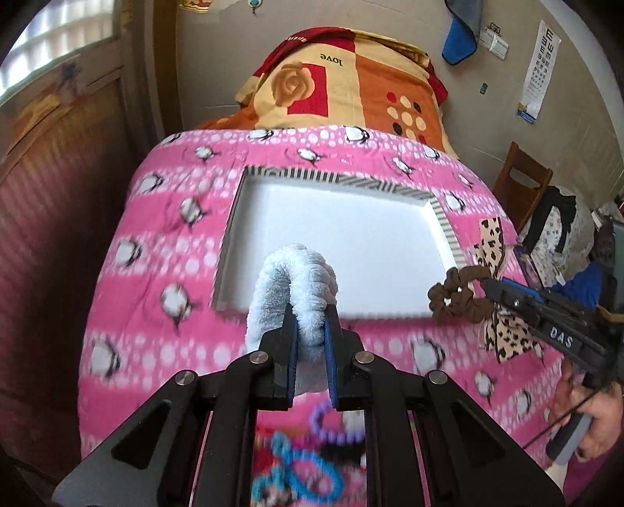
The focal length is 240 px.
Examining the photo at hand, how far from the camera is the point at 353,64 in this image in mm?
452

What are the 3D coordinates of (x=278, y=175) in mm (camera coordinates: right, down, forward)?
(-47, -125, 358)

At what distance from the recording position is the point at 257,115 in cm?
49.5

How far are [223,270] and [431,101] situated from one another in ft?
2.26

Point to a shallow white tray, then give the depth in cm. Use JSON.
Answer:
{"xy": [331, 238], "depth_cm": 32.9}

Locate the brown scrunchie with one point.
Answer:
(456, 298)

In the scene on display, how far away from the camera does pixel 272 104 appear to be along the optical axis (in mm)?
461

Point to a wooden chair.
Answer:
[522,183]

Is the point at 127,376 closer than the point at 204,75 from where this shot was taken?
Yes

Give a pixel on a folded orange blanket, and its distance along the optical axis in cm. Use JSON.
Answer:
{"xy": [350, 85], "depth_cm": 45.5}

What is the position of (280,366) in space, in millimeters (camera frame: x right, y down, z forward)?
(-9, 37, 75)

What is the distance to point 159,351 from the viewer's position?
20.7cm

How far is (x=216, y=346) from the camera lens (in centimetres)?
22.5

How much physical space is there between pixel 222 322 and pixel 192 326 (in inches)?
1.37

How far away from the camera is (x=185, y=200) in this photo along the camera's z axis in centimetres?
31.6

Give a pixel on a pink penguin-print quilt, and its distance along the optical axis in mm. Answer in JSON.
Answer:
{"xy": [163, 233], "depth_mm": 285}

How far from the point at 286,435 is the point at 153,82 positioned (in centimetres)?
76.8

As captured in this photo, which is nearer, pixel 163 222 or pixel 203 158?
pixel 163 222

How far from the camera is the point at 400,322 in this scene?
272 millimetres

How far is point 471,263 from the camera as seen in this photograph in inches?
14.00

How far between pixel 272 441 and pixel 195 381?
0.17 meters

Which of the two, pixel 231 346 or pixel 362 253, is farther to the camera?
pixel 362 253

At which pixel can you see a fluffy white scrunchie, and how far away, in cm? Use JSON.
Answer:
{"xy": [290, 281], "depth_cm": 11.8}
